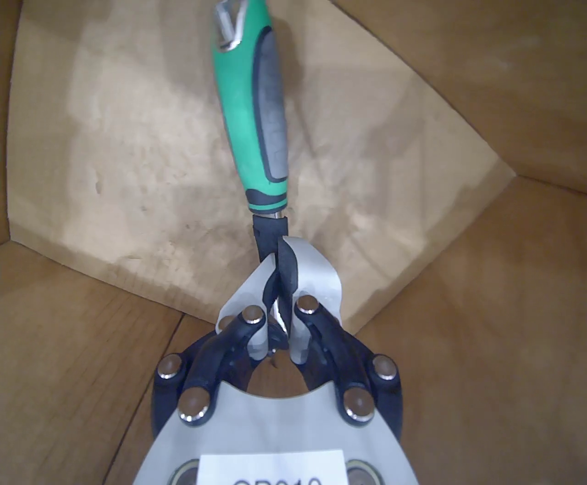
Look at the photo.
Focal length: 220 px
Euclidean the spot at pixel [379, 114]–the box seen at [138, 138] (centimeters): 14.1
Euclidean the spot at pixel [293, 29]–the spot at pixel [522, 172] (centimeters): 16.7
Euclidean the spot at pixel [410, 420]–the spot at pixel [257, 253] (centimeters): 14.4
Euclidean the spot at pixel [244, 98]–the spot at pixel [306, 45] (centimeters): 5.7
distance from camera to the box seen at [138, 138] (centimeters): 12.6
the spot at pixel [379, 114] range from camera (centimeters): 12.4
